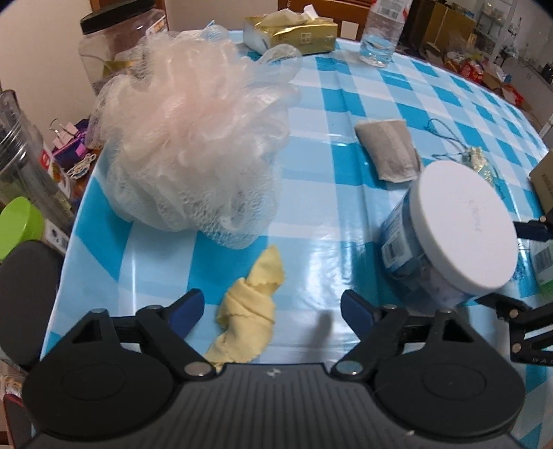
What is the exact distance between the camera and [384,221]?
203 mm

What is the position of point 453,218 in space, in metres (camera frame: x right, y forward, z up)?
(0.108, 0.127, 0.008)

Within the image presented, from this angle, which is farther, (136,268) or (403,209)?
(136,268)

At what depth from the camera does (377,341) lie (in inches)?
2.66

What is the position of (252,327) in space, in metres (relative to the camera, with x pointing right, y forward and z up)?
(-0.011, 0.133, -0.052)

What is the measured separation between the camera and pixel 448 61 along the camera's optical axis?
2.197m

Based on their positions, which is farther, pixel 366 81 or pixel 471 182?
pixel 366 81

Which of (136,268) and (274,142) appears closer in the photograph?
(274,142)

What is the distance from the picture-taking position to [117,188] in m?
0.135

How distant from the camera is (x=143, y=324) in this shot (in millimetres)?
77

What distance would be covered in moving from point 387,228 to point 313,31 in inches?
13.46

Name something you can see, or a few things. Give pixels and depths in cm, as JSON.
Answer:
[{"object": "yellow cloth", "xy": [249, 325], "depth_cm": 13.3}]

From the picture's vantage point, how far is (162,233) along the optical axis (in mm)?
187

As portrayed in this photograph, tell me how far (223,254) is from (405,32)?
4132mm

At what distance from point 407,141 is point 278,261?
184 millimetres

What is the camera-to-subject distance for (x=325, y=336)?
16.0 cm

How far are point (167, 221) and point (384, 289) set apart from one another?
0.520ft

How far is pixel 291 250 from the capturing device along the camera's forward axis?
0.617ft
